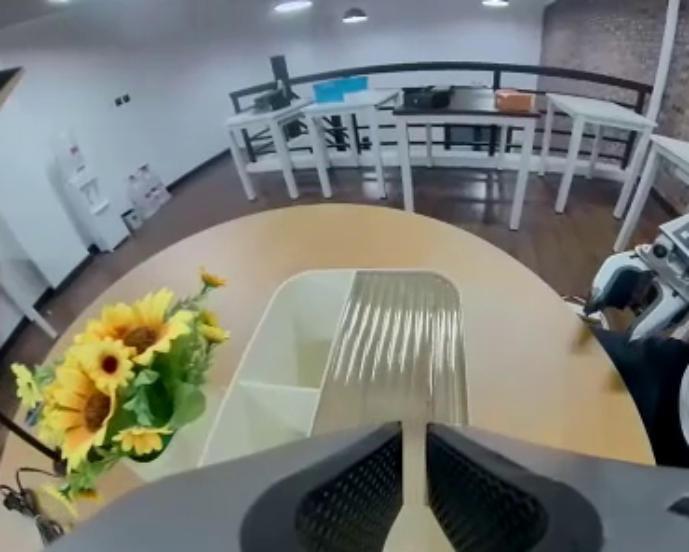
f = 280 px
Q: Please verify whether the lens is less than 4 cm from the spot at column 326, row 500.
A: No
